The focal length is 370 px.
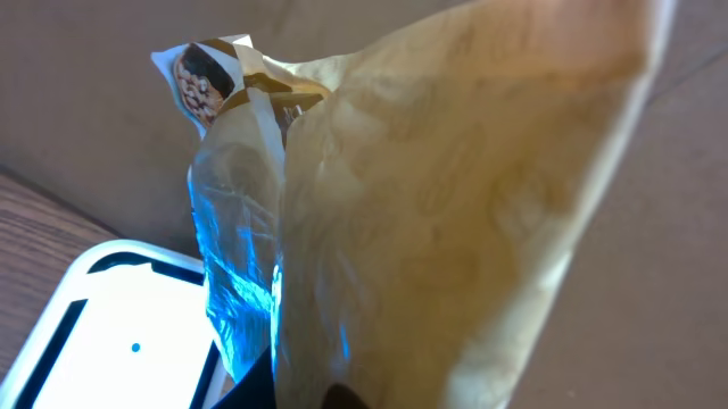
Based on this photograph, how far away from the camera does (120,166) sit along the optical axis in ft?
0.775

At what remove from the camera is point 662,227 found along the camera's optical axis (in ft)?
0.606

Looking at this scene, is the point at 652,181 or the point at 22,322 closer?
the point at 652,181

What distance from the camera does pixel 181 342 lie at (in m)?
0.184

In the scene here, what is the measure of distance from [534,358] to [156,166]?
0.978ft

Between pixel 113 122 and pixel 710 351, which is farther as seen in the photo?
pixel 710 351

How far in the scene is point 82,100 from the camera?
0.684 feet

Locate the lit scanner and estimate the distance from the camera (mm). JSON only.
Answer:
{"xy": [114, 324], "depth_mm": 172}

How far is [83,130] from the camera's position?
223mm

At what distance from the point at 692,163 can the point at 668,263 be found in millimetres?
66

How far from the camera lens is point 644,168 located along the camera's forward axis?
167 millimetres

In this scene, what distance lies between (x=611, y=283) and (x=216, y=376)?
22.6cm

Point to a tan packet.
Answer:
(456,205)

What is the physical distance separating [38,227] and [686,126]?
368 millimetres

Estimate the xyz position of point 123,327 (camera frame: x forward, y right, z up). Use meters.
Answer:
(0.173, -0.112, -0.059)

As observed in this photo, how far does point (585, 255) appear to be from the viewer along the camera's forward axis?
0.673 feet

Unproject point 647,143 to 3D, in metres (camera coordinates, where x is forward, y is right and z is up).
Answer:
(0.159, 0.125, 0.026)

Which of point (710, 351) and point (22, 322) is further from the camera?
point (710, 351)

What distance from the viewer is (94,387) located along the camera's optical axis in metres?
0.162
